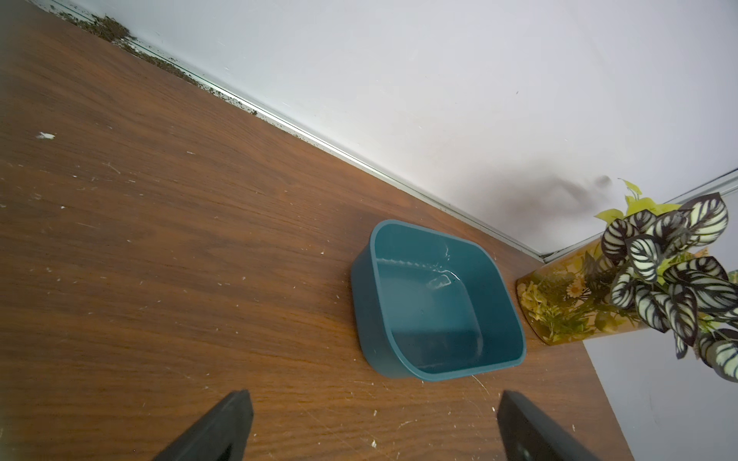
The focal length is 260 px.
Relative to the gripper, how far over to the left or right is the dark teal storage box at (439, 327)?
The side-to-side move that centers the gripper on the dark teal storage box at (439, 327) is 98 millimeters right.
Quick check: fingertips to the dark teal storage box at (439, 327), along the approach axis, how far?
To be level with the dark teal storage box at (439, 327), the gripper must still advance 213 millimeters.
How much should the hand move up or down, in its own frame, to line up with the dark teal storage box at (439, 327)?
For the arm to point straight at the dark teal storage box at (439, 327), its up/down shift in the tool frame is 166 millimeters down.
